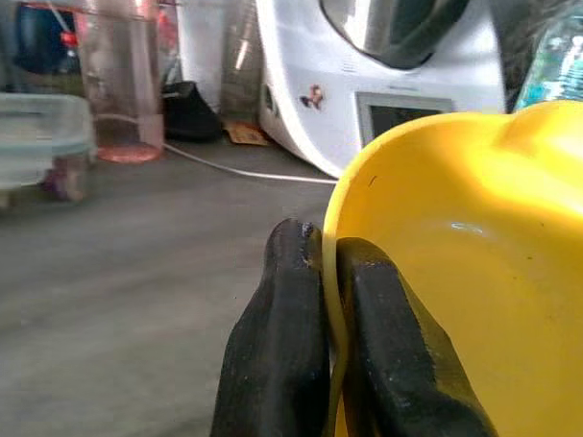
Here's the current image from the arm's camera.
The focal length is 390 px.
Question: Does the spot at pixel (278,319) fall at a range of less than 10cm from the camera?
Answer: Yes.

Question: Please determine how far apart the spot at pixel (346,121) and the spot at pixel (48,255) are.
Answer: 284mm.

